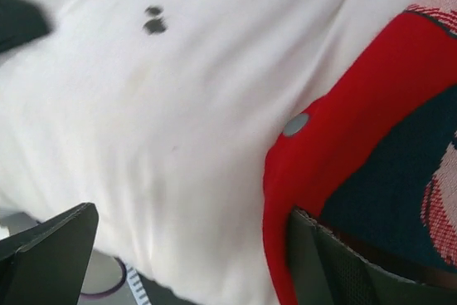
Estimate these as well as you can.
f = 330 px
[request] Is the red hem at [357, 140] closer to the image's right edge than to its left edge?
[reply] yes
[request] To move the pillow at [158, 123] farther from the middle of the picture, which way would it have to go, left or right?
[reply] left
